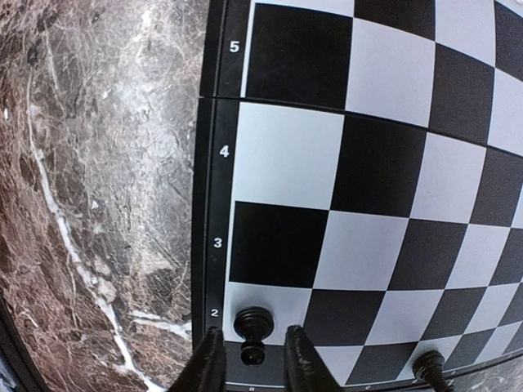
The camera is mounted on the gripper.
* **wrist-cam gripper alignment to the board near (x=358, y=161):** Right by 33 mm; up by 61 mm
* **the black pawn near (x=253, y=322) height off gripper centerline, wrist view:** Up by 3 mm
* **the black pawn near (x=253, y=322) distance along gripper axis:** 6 mm
* **remaining stroke from fingertips to the board:** 21 mm
